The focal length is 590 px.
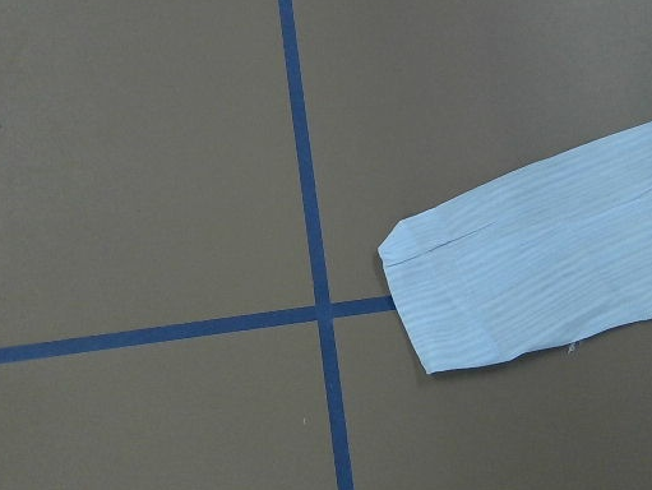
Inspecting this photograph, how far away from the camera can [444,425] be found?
378mm

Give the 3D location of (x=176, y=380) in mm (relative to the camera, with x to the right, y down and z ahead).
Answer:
(-96, 87, 388)

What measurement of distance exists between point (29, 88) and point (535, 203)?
14.34 inches

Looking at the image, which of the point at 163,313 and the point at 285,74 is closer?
the point at 163,313

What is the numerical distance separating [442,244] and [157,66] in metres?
0.238

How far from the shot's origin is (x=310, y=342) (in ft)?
1.280

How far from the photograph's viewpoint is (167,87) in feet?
1.397

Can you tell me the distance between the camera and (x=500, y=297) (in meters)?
0.389

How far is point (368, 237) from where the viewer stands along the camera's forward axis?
40.2 cm

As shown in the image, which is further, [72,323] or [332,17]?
[332,17]

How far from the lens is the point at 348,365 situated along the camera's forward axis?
387mm

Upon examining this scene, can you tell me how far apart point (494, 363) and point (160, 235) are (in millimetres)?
236

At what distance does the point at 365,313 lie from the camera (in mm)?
393

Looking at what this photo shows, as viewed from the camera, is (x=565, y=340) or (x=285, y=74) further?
(x=285, y=74)

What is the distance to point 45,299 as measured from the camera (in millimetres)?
400

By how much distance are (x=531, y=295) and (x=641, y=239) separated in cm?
8.7

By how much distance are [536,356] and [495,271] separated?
6.1 cm

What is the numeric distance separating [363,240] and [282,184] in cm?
6.8

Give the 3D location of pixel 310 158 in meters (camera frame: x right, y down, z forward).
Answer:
(-0.011, -0.060, 0.413)

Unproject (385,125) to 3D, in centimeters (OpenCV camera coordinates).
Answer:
(4.2, -8.4, 41.6)

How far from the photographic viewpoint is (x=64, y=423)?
1.265ft
